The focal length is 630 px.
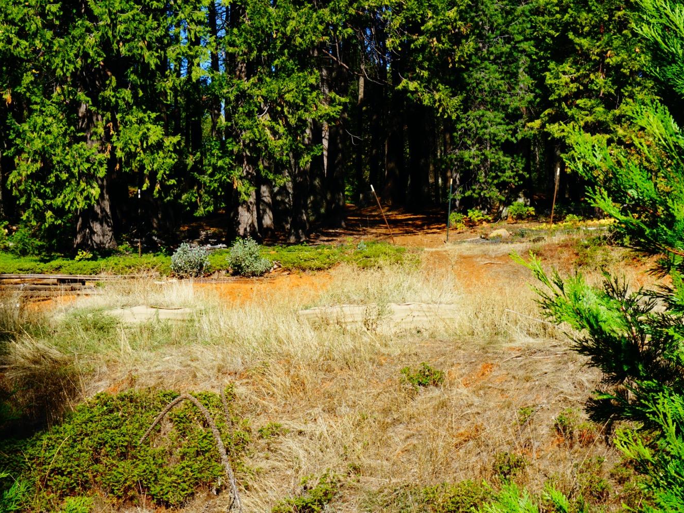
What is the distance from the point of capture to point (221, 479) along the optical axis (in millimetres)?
5830

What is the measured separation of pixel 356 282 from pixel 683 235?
8.34m

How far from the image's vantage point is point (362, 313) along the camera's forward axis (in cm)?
841

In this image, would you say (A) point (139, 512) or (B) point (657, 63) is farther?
(A) point (139, 512)

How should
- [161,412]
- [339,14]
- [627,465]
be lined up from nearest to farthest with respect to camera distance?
[627,465]
[161,412]
[339,14]

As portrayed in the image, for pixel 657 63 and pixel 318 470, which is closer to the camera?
pixel 657 63

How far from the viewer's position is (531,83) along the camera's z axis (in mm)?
20466

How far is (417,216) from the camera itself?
2605 cm

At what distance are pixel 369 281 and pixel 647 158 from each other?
794 cm

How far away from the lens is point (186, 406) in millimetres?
6587

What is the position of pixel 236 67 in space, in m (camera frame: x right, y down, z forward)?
(-2.84, -5.09, 16.98)

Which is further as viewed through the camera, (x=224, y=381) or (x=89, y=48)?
(x=89, y=48)

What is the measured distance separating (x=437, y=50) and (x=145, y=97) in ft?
29.5

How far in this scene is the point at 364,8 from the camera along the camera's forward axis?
20.3 metres

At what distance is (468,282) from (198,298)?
196 inches

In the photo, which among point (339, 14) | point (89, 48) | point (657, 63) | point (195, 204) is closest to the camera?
point (657, 63)

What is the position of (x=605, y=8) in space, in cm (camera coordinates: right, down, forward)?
(777, -732, 1858)

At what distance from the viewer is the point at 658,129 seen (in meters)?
2.44

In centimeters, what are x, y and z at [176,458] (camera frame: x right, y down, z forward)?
(-162, 199, 617)

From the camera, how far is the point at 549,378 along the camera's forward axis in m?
6.06

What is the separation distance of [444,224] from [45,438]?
721 inches

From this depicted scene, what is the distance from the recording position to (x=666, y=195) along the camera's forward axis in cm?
239

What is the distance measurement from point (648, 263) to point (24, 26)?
14923 mm
